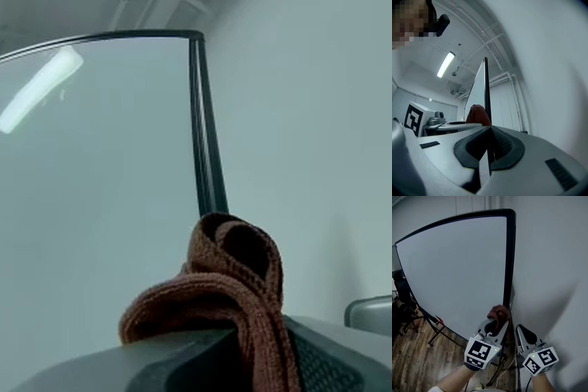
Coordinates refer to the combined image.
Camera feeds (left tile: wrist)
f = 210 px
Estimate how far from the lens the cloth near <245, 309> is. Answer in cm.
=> 7.2cm
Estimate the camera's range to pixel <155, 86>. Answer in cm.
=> 21.6cm
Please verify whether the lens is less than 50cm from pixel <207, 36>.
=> no
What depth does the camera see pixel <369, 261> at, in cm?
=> 28.2cm
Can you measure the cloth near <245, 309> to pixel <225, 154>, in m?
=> 0.749m
